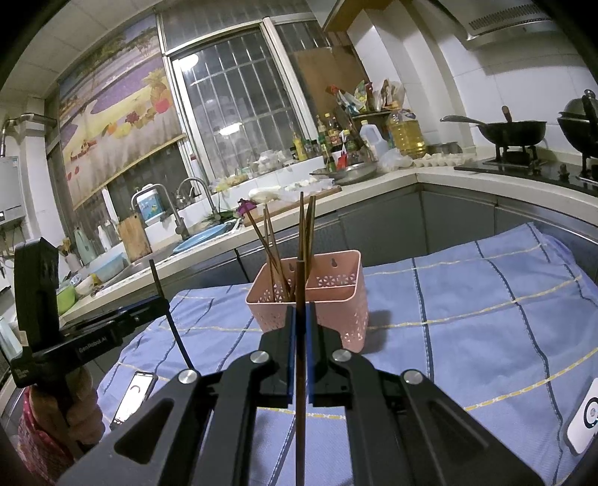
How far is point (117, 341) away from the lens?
0.389 feet

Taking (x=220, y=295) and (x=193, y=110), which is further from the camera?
(x=193, y=110)

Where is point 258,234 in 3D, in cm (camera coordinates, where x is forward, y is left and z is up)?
(39.2, 7.3, 3.8)

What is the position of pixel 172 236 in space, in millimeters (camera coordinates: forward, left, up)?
(1198, 749, 116)

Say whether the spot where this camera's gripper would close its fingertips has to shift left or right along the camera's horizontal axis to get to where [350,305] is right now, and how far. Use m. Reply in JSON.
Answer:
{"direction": "right", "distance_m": 0.058}

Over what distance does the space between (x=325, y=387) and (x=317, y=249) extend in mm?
750

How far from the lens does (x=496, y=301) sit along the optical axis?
0.26 meters

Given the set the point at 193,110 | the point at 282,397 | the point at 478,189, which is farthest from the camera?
the point at 193,110

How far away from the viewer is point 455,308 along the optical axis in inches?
11.74

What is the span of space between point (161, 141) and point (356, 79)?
4.255ft

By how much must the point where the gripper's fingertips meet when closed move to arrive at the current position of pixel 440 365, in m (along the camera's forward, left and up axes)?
(0.099, -0.174, -0.101)

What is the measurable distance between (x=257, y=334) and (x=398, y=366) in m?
0.26

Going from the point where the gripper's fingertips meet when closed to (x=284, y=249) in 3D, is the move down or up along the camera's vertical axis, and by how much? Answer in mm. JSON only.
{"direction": "up", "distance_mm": 60}

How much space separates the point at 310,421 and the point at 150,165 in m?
1.53

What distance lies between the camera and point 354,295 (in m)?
0.26

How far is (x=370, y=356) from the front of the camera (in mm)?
287

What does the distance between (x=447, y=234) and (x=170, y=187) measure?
1.48m

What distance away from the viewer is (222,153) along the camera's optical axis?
1.32 m

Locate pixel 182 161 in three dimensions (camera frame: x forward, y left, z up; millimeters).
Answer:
(1178, 717, 575)

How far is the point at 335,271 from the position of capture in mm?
352

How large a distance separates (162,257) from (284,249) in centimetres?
63.0

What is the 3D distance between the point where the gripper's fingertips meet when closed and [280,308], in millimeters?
176

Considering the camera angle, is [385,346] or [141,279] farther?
[141,279]

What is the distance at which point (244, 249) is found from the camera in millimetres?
775

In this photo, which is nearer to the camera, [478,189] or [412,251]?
[478,189]

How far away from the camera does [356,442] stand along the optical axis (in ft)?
0.15

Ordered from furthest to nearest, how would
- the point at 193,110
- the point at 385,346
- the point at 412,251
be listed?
the point at 193,110 → the point at 412,251 → the point at 385,346
